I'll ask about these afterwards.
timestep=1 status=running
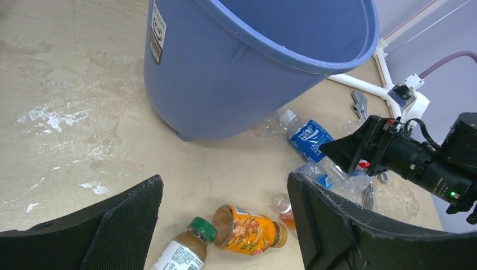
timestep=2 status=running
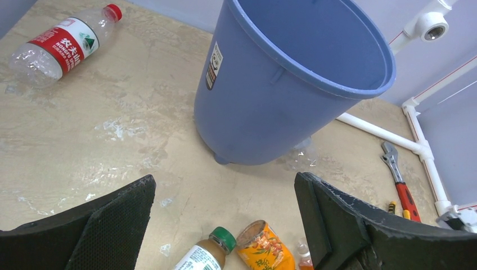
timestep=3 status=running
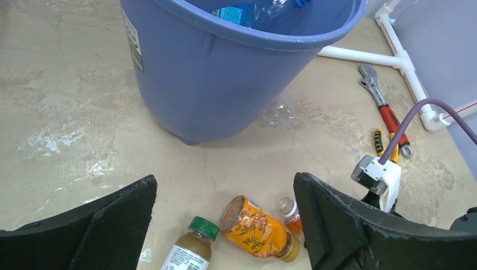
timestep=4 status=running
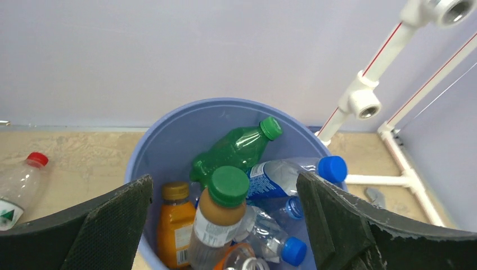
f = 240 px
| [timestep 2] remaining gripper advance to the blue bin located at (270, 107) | 133 mm |
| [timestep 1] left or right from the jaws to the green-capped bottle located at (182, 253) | left |
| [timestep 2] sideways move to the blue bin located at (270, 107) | 41 mm to the right |
